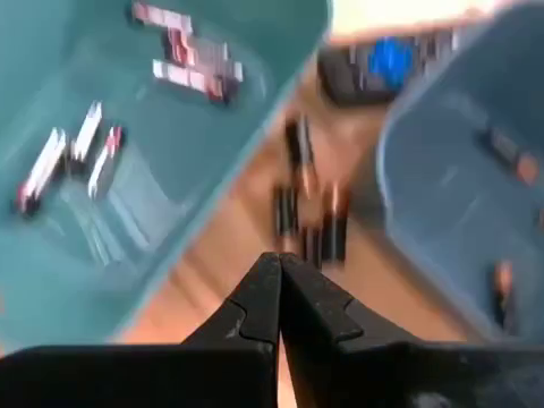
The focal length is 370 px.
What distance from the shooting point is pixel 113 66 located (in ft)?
0.736

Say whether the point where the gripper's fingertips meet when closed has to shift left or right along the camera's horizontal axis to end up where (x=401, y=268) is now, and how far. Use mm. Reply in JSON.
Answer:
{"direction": "right", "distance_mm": 77}

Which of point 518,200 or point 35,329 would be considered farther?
point 518,200

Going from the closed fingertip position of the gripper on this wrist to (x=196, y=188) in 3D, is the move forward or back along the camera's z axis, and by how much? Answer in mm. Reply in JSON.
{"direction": "forward", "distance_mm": 109}

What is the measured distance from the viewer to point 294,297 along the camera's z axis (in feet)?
0.269

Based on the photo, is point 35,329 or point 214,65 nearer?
point 35,329

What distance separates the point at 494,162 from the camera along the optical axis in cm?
25.2

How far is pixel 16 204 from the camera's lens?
0.201m

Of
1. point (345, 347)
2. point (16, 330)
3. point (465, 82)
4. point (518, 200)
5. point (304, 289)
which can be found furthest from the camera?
point (518, 200)

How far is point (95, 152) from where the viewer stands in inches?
8.39

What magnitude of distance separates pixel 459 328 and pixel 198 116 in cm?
20.7

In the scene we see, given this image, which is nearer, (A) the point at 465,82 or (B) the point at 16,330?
(B) the point at 16,330

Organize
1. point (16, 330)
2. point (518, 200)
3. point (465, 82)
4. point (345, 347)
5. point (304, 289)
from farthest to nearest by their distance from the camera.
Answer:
point (518, 200), point (465, 82), point (16, 330), point (304, 289), point (345, 347)

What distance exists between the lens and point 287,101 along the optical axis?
23.9cm

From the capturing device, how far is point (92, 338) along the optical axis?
19.5 centimetres

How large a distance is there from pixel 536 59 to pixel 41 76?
272 mm

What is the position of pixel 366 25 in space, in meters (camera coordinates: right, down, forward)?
(0.066, -0.125, 0.261)

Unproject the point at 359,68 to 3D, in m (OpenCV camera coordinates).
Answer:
(0.055, -0.085, 0.235)

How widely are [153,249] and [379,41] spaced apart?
0.193 meters

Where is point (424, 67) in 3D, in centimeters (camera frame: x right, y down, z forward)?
(9.6, -8.7, 23.9)

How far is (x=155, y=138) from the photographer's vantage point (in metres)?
0.221

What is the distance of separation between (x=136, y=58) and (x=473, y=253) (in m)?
0.245

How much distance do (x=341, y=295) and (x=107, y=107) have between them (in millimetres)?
200

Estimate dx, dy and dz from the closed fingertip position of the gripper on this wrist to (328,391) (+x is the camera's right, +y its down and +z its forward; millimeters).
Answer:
(6, 13, -47)

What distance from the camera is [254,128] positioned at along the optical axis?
230 millimetres

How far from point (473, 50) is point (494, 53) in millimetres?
18

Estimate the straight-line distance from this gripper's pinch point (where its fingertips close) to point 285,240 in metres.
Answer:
0.114
